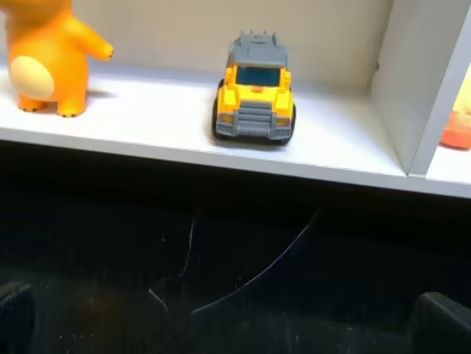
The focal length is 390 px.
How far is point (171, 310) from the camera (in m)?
0.286
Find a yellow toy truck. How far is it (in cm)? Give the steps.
Position in the image: (255, 111)
Edge pixels: (220, 84), (290, 90)
Apparent size = √((290 - 220)² + (90 - 84)²) = 70 px
Physical size ≈ 5.2 cm
Distance = focal length · physical size / apparent size = 390 · 5.2 / 70 = 29.0 cm
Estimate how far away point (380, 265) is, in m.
0.332
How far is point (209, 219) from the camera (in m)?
0.378
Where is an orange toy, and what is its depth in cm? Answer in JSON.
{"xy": [50, 39], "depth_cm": 30.9}
